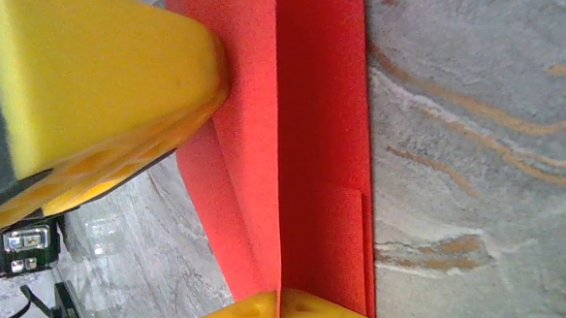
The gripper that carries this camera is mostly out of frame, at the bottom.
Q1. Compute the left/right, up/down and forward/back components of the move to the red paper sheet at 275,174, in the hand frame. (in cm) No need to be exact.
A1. left: 0, then up: 4, then forward: 0

